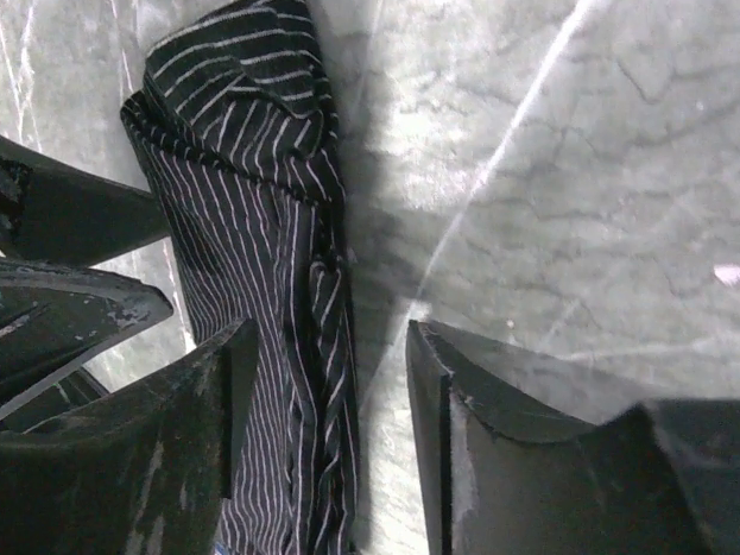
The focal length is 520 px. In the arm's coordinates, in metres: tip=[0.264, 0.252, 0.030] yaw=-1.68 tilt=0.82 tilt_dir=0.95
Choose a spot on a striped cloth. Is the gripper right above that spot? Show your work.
Striped cloth: at (229, 115)
Spot straight below the gripper: (375, 306)
Offset right in the picture ~ -0.038 m
Offset up in the picture ~ 0.056 m
Picture right, in the arm's axes = (cos(yaw), sin(yaw)) = (cos(-1.68), sin(-1.68)) = (-0.109, -0.994)
Picture up, in the arm's axes = (-sin(yaw), cos(yaw)) = (0.994, -0.109)
Move = offset right * picture right + offset up * picture up = -0.038 * (-0.109, -0.994) + 0.056 * (0.994, -0.109) = (0.060, 0.032) m
New position = tip + move = (0.264, 0.252) + (0.060, 0.032) = (0.324, 0.284) m
Length of the move = sqrt(0.060**2 + 0.032**2) = 0.068 m
Lined up (within 0.02 m)? 0.068 >= 0.02, so no
